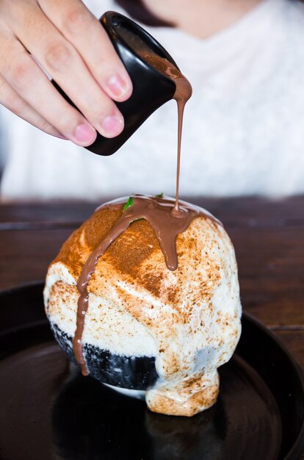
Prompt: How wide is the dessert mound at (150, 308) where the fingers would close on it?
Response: That'd be about 11.7 cm.

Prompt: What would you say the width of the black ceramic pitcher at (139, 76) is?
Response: I'd put it at 6.6 cm.

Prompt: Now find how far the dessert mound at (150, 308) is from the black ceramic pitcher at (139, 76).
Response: ~13.6 cm

